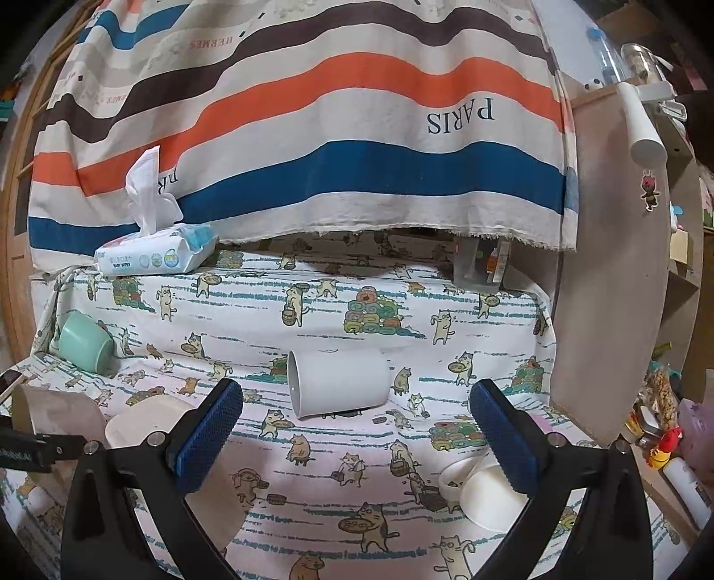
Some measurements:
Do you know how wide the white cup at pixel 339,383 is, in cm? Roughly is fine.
A grasp on the white cup at pixel 339,383 requires a jaw opening of about 7 cm.
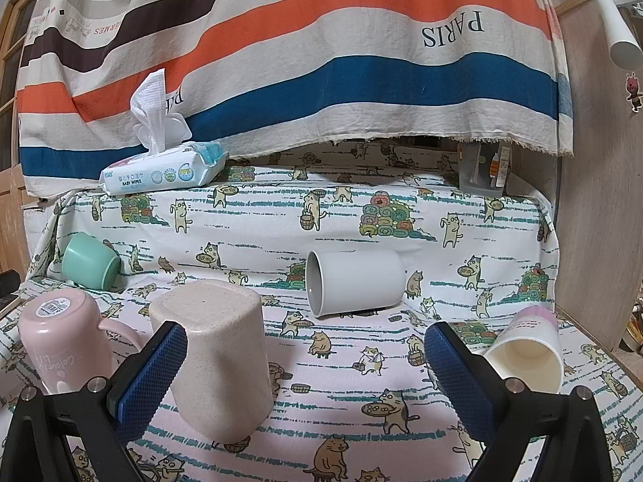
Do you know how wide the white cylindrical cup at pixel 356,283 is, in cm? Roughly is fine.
A grasp on the white cylindrical cup at pixel 356,283 requires a jaw opening of about 7 cm.
